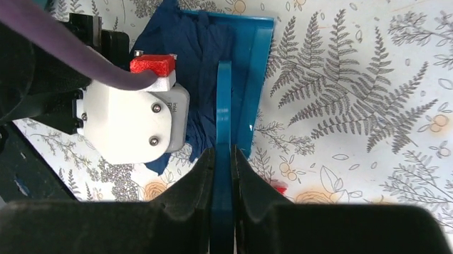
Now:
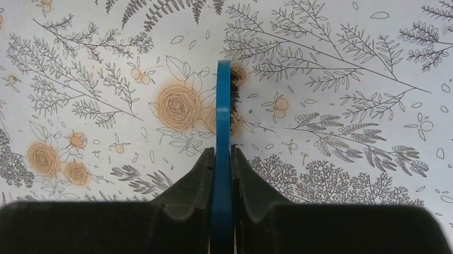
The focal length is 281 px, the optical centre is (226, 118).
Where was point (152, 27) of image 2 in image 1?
[319, 136]
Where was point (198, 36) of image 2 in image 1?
[363, 162]
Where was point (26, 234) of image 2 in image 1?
on the gripper
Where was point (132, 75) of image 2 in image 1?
[279, 167]
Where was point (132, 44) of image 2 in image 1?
[292, 142]
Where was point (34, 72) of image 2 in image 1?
hidden
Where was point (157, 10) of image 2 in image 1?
[331, 125]
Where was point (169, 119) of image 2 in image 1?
hidden
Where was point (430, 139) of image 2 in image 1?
out of view
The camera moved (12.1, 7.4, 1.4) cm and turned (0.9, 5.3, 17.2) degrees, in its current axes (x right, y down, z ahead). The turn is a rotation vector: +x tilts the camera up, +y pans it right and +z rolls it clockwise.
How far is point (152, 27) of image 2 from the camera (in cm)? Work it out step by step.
In image 1: (319, 136)
Lens distortion: small
With the camera's turn undone = (319, 136) rotated by (-0.9, -5.3, -17.2) degrees = (293, 116)
Disparity in x = 293 - 152 = 141 px
Pixels from centre = 293 - 226 = 67 px
Depth = (focal length · move right - pixels from centre · move ahead) / disparity = (281 · 12.1 - 67 · 1.4) / 141 = (3400.1 - 93.8) / 141 = 3306.3 / 141 = 23.4 cm
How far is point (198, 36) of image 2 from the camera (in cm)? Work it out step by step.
In image 1: (363, 162)
Lens distortion: small
With the camera's turn undone = (363, 162) rotated by (-0.9, -5.3, -17.2) degrees = (340, 127)
Disparity in x = 340 - 198 = 142 px
Pixels from centre = 340 - 226 = 114 px
Depth = (focal length · move right - pixels from centre · move ahead) / disparity = (281 · 12.1 - 114 · 1.4) / 142 = (3400.1 - 159.6) / 142 = 3240.5 / 142 = 22.8 cm
